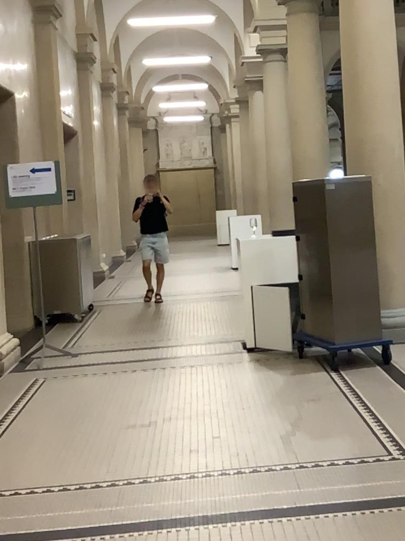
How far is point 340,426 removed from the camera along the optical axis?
196 inches

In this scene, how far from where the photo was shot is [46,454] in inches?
192

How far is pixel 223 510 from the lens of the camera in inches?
153

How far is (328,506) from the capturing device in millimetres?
3839
